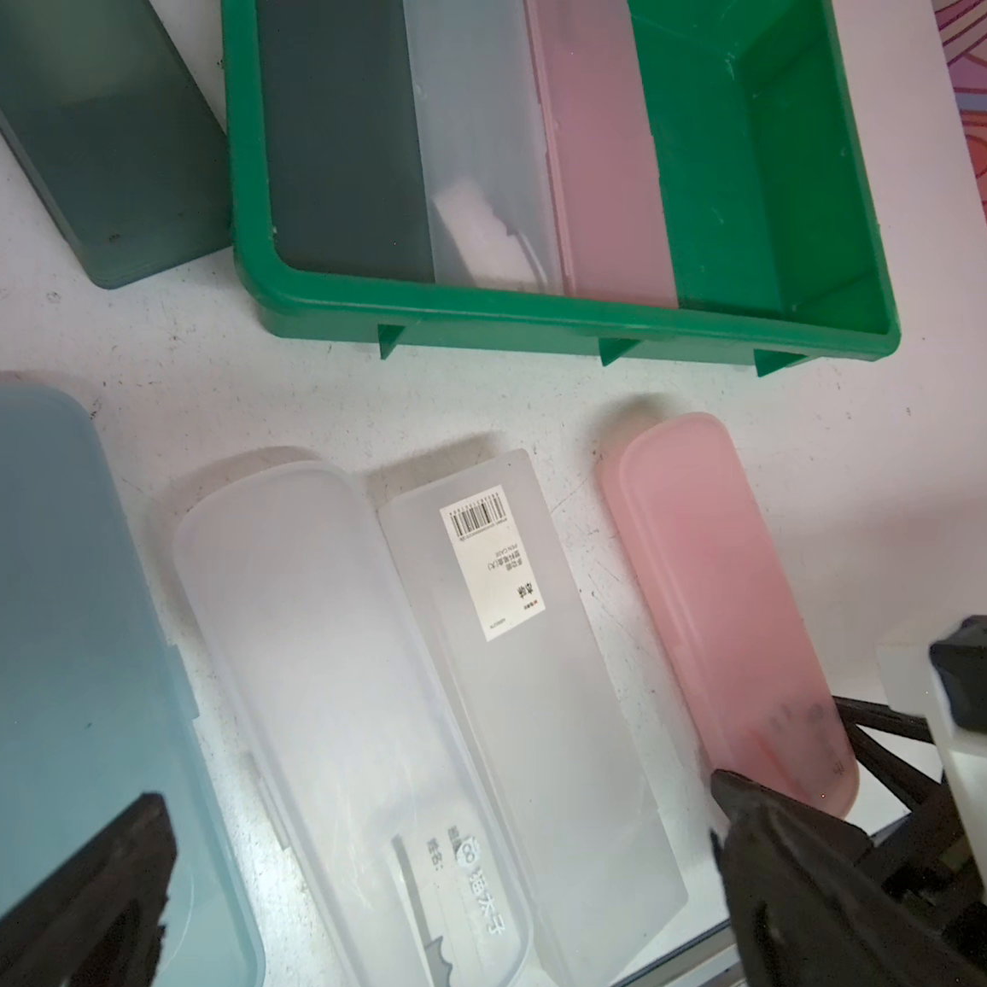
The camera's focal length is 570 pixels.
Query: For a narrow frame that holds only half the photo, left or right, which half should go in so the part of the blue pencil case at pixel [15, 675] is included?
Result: left
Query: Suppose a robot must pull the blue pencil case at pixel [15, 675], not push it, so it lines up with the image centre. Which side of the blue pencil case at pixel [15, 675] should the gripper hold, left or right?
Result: right
